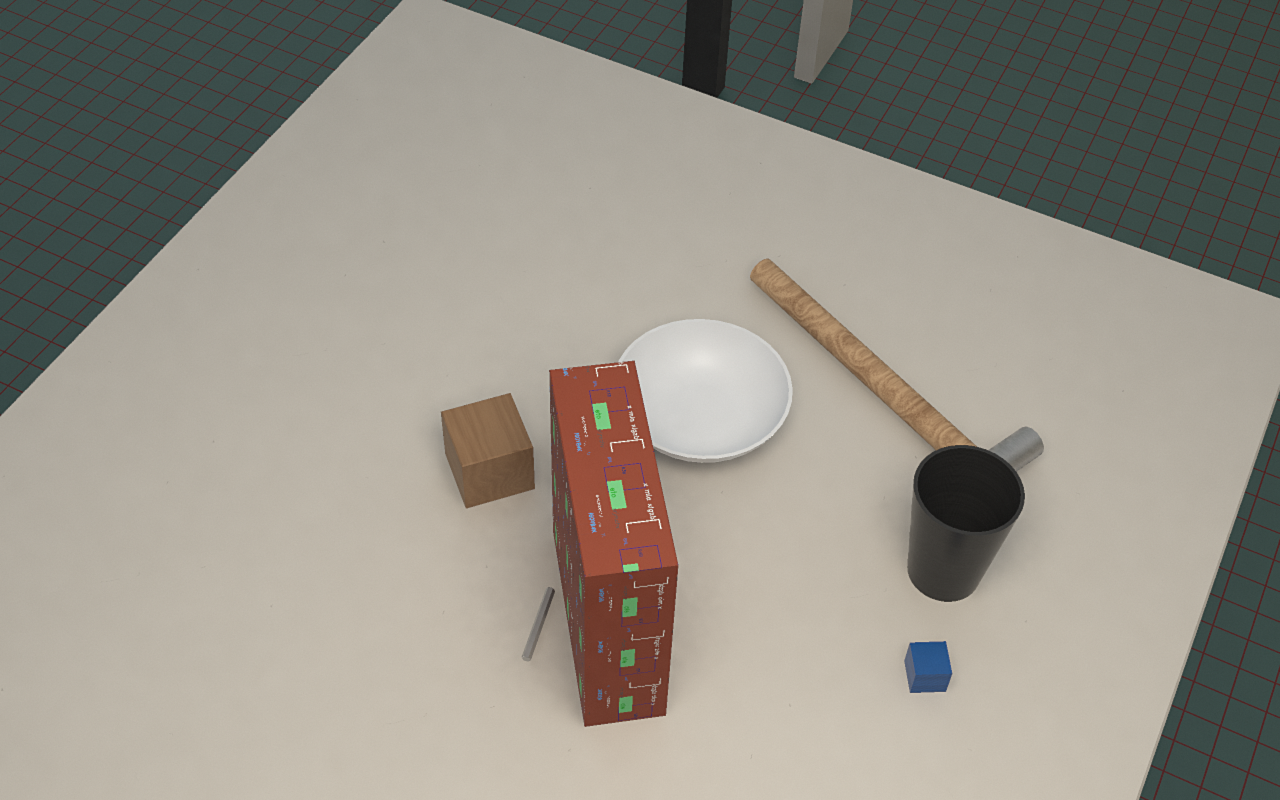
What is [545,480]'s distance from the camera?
4.387 feet

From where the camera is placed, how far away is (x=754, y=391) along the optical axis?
54.65 inches

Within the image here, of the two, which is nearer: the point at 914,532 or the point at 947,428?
the point at 914,532

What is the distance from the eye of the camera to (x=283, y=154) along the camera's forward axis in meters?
1.564

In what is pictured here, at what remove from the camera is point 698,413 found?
1379mm

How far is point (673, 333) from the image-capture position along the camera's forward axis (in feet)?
4.590

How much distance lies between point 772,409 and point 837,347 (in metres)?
0.089

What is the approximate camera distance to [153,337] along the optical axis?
1420mm

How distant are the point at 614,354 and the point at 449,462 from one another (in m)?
0.180

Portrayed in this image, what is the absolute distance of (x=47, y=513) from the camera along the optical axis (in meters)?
1.304

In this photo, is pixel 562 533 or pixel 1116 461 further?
pixel 1116 461

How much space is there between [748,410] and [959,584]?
23.8 cm

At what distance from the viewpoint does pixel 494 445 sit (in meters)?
1.286

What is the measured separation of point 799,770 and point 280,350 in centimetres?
56.7

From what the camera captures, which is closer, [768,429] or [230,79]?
[768,429]

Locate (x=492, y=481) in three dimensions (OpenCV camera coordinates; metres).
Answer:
(-0.115, 0.064, 1.302)

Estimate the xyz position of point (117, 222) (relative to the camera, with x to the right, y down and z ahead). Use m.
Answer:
(-0.829, -0.282, 2.642)

